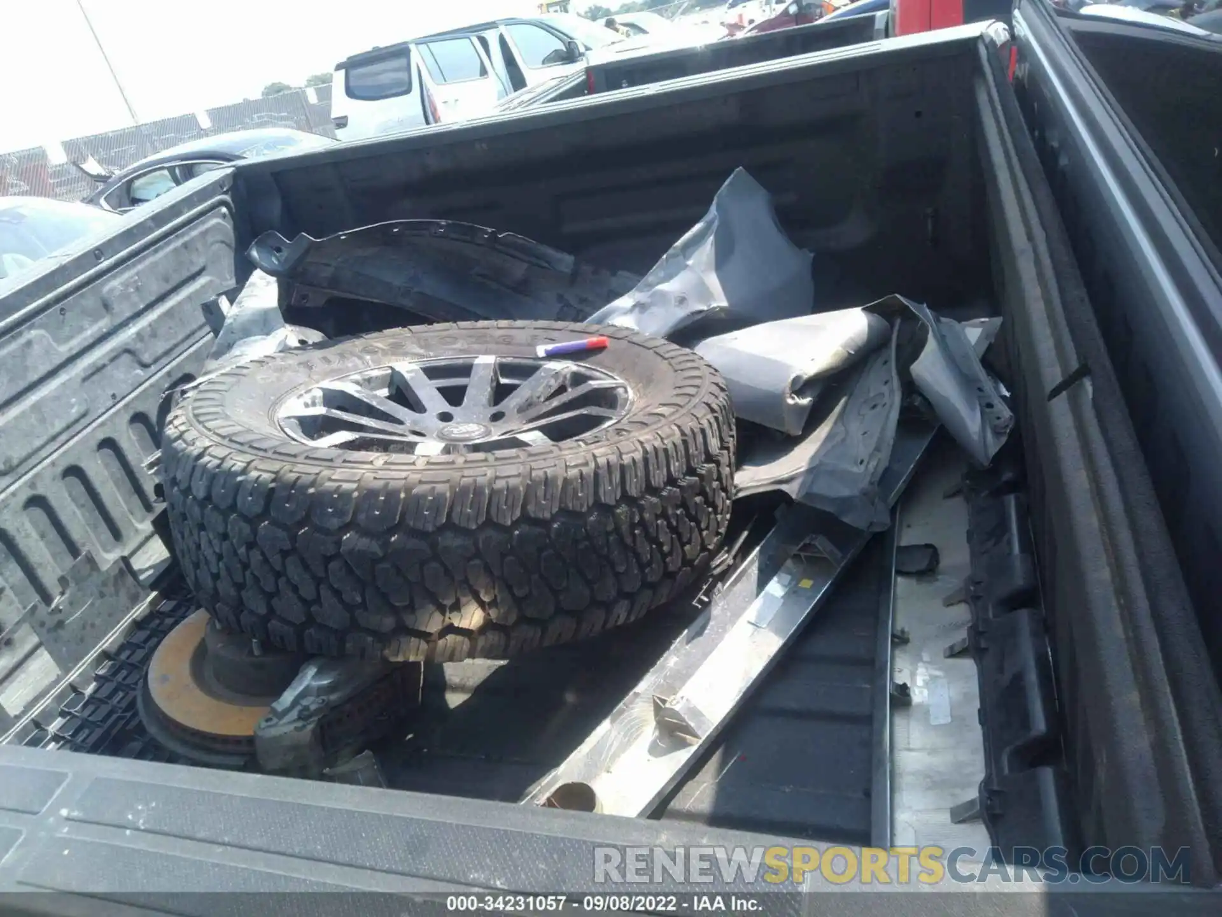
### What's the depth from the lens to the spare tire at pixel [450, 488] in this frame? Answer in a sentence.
The range from the camera to the spare tire at pixel [450, 488] is 6.6 ft.

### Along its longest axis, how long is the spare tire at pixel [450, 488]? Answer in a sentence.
In real life, the spare tire at pixel [450, 488] is about 2.7 ft long.

